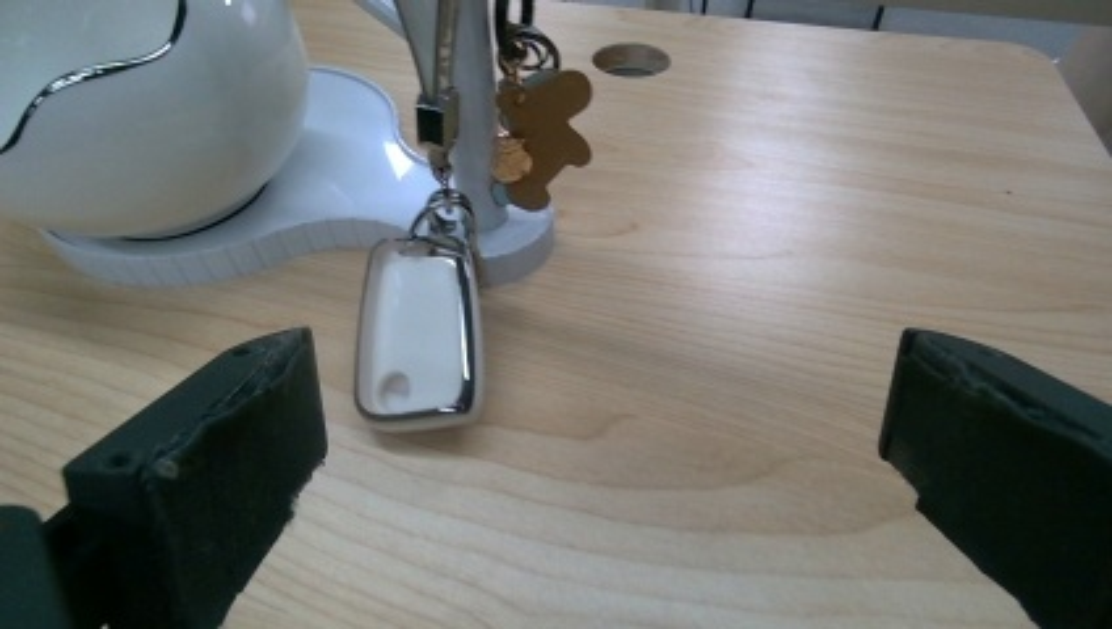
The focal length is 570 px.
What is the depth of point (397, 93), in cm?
33.9
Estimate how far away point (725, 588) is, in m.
0.151
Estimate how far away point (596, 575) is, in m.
0.153
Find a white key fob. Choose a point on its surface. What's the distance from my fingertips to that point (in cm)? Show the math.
Where the fingertips would meet: at (599, 347), depth ≈ 11.2 cm
White key fob: at (418, 370), depth ≈ 17.7 cm
Forward = object depth − fingertip depth = 17.7 − 11.2 = 6.5 cm
Right of the fingertips ≈ -5.1 cm
Down from the fingertips ≈ 1.1 cm
Total distance = √(forward² + right² + down²) = √(6.5² + (-5.1)² + 1.1²) = 8.3 cm
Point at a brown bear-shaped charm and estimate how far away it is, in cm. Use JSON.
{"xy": [538, 106], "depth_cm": 19.6}
